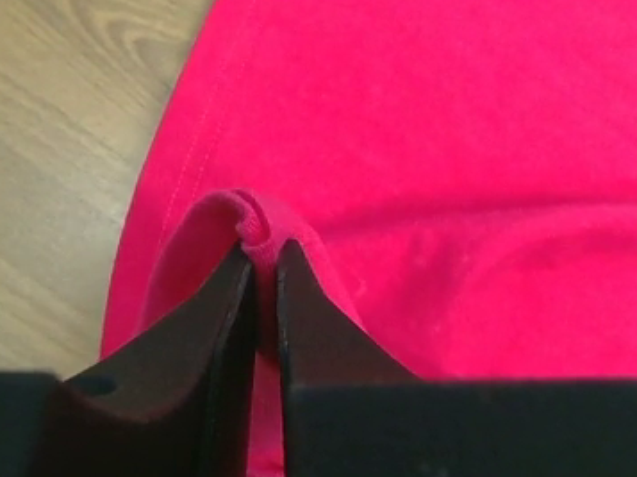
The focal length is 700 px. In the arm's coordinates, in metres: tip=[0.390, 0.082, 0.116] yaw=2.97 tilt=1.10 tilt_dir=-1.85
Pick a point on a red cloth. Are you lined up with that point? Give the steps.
Red cloth: at (550, 159)
Spot straight below the gripper: (220, 280)
Gap right in the image ≈ 0.129 m
Gap up in the image ≈ 0.047 m
Image right, in the arm's axes = (cos(yaw), sin(yaw)) = (cos(2.97), sin(2.97)) = (-0.985, 0.171)
Image up, in the arm's axes = (-sin(yaw), cos(yaw)) = (-0.171, -0.985)
Move = gap right · image right + gap up · image up = 0.129 · (-0.985, 0.171) + 0.047 · (-0.171, -0.985) = (-0.135, -0.024) m
Target = tip + move = (0.390, 0.082) + (-0.135, -0.024) = (0.255, 0.058) m
Distance to move = √((-0.135)² + (-0.024)²) = 0.137 m
Lined up (within 0.02 m)? 0.137 ≥ 0.02, so no
